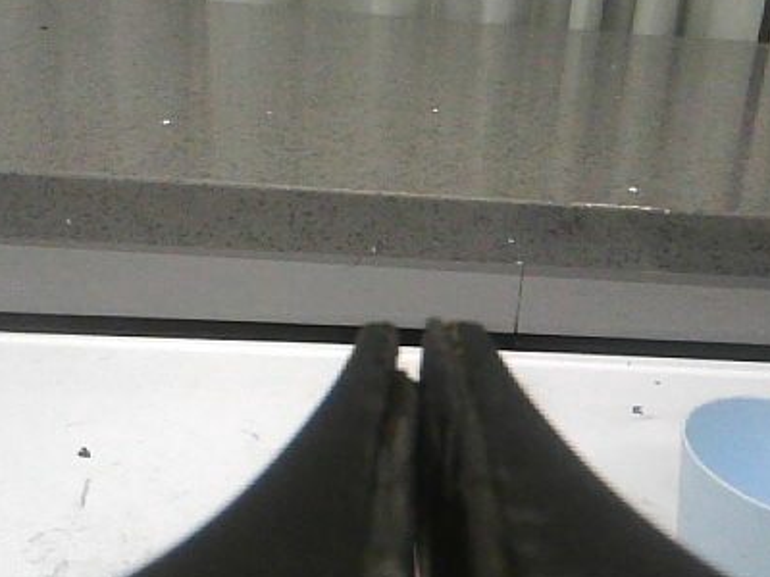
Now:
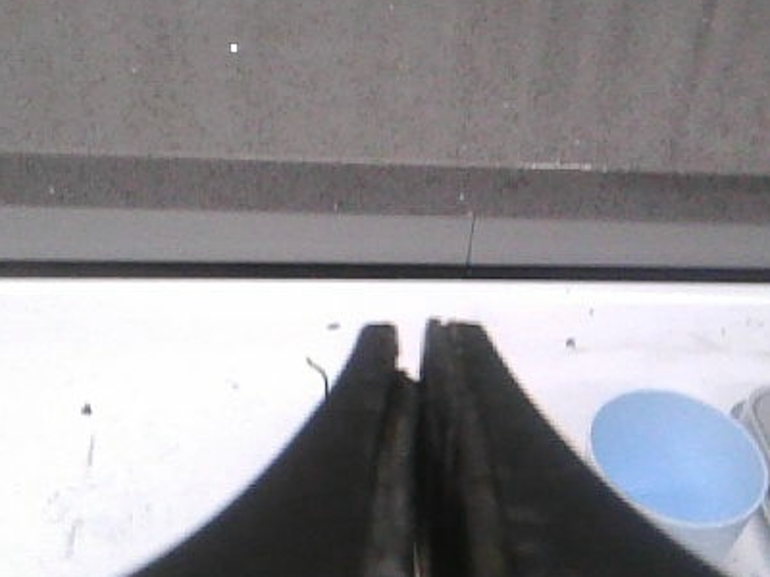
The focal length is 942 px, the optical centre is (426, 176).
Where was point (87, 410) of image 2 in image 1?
[84, 453]
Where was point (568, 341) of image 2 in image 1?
[634, 408]
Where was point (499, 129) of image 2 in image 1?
[549, 179]
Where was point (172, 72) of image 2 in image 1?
[204, 126]
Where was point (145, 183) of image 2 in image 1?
[169, 216]
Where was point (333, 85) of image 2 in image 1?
[372, 141]
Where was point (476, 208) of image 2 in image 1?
[526, 256]
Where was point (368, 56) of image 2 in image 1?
[407, 123]
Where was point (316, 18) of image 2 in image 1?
[352, 97]
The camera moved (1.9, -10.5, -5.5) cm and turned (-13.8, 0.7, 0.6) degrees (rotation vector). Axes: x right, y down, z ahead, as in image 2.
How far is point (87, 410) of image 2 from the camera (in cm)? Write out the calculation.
Match in image 1: (84, 453)
Lens distortion: small
Without the rotation = (84, 453) rotated by (13.8, -0.7, -0.6) degrees = (87, 223)
Parallax in y = 223 - 410 = -187 px
Pixels from centre = 223 - 176 = 47 px
Depth = (focal length * move down - pixels from centre * move ahead) / parallax = (942 * (-10.5) - 47 * (-5.5)) / (-187) = (-9891 - (-258.5)) / (-187) = -9632.5 / (-187) = 51.5 cm
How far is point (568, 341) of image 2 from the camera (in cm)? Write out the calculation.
Match in image 1: (634, 408)
Lens distortion: small
Without the rotation = (634, 408) rotated by (13.8, -0.7, -0.6) degrees = (617, 174)
Parallax in y = 174 - 341 = -167 px
Pixels from centre = 174 - 176 = -2 px
Depth = (focal length * move down - pixels from centre * move ahead) / parallax = (942 * (-10.5) - (-2) * (-5.5)) / (-167) = (-9891 - 11) / (-167) = -9902 / (-167) = 59.3 cm
